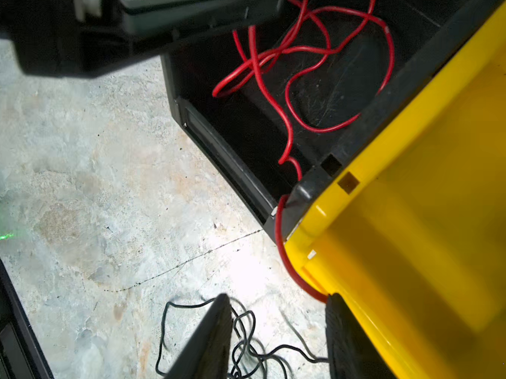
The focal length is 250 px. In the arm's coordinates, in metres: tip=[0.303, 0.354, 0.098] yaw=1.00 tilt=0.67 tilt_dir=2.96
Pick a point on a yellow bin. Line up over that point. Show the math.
Yellow bin: pixel (491, 136)
Going straight down, the gripper lands at: (300, 271)
Error right in the picture ≈ 0.112 m
Error up in the picture ≈ 0.072 m
Picture right, in the arm's axes = (cos(yaw), sin(yaw)) = (cos(1.00), sin(1.00)) = (0.540, 0.841)
Picture up, in the arm's axes = (-sin(yaw), cos(yaw)) = (-0.841, 0.540)
Move = error right × picture right + error up × picture up = 0.112 × (0.540, 0.841) + 0.072 × (-0.841, 0.540) = (0.000, 0.133) m
New position = tip + move = (0.303, 0.354) + (0.000, 0.133) = (0.303, 0.487) m
Length of the move = √(0.000² + 0.133²) = 0.133 m
Lined up to begin with (within 0.02 m)? 0.133 ≥ 0.02, so no
